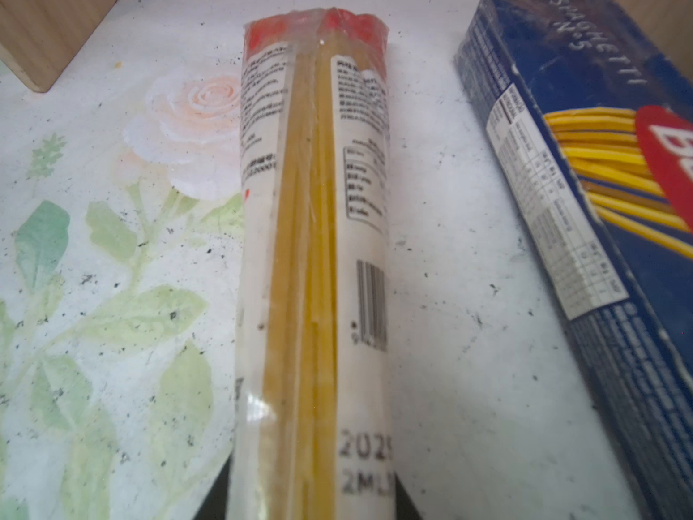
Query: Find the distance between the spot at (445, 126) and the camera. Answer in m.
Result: 0.181 m
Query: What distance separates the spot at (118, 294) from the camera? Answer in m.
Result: 0.131 m
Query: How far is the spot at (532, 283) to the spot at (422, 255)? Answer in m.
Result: 0.046 m
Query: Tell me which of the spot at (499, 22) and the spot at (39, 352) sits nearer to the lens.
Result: The spot at (39, 352)
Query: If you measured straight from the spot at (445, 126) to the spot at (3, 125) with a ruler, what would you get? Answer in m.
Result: 0.285 m
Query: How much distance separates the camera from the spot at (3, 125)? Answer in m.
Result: 0.176 m
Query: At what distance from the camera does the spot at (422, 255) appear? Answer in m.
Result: 0.146 m
